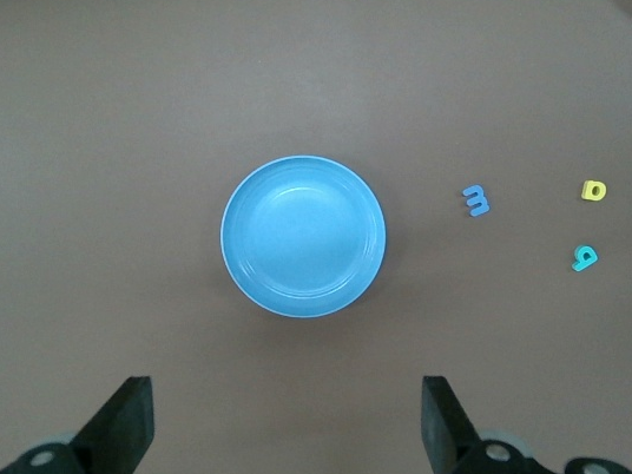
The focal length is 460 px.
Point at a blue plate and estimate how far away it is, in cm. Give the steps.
Pixel: (304, 237)
Endpoints: (221, 236), (384, 236)
Size in the image = 384 - 221 = 163 px
Real size: about 19.7 cm
Distance from the camera = focal length * real size / size in the image = 460 * 19.7 / 163 = 55.6 cm
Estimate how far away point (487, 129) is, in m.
0.559
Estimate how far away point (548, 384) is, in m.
0.594
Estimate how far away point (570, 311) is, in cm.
58.5
